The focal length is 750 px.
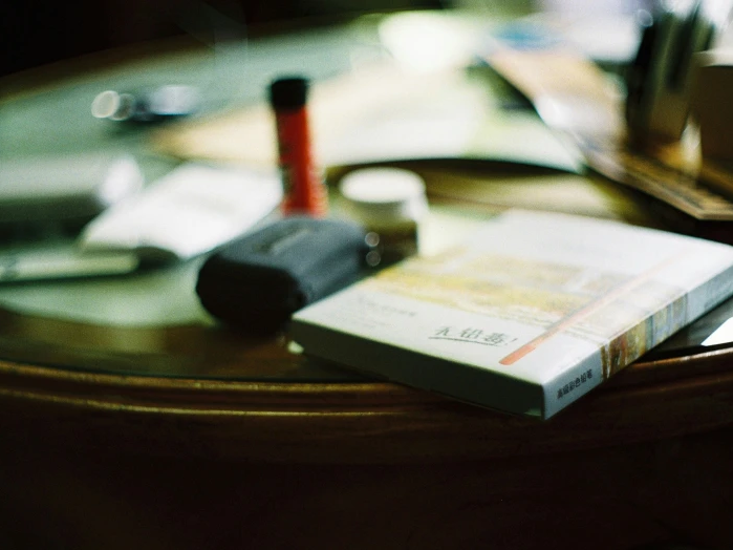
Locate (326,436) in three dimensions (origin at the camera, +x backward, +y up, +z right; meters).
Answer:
(-0.49, -0.11, -0.03)

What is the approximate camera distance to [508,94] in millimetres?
1248

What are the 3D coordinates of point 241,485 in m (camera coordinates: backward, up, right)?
(-0.52, -0.15, -0.09)

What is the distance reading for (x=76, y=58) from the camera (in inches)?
102

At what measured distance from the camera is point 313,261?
604 mm

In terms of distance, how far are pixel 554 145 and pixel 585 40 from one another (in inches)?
21.8

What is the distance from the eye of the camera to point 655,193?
0.76m

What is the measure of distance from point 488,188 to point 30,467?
1.87 ft

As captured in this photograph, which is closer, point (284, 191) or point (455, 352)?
point (455, 352)

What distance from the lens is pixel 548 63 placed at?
125cm

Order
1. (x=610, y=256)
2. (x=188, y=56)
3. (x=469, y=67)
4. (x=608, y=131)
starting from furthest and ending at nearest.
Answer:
(x=188, y=56), (x=469, y=67), (x=608, y=131), (x=610, y=256)

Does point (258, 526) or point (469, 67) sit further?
point (469, 67)

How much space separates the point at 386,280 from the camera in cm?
59

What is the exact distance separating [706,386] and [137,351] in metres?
0.41

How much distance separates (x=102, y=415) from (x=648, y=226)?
0.54 meters

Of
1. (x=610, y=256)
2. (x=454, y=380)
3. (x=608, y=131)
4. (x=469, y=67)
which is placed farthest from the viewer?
(x=469, y=67)

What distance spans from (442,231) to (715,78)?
33 cm

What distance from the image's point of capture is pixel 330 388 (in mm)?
500

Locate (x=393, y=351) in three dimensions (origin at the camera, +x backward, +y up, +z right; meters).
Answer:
(-0.49, -0.05, 0.02)

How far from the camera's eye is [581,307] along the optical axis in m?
0.52

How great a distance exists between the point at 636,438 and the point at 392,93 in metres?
0.90

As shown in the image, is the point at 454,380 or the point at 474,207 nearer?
the point at 454,380

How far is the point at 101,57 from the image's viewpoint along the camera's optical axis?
71.7 inches
